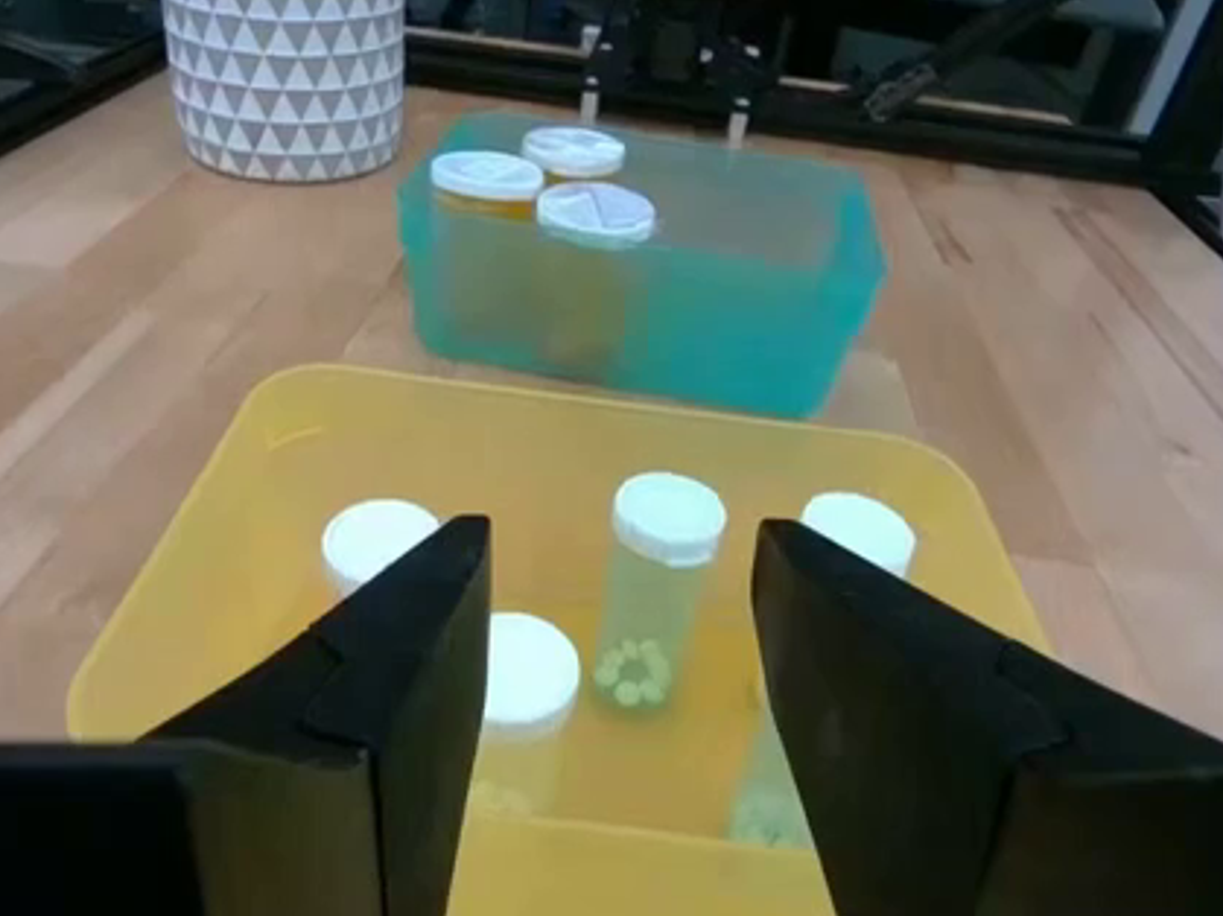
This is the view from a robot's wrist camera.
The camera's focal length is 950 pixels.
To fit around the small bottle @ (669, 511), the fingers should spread 2.1 centimetres.
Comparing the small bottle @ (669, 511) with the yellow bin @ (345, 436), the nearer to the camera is the small bottle.
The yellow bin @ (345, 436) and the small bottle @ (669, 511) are 9.4 centimetres apart.
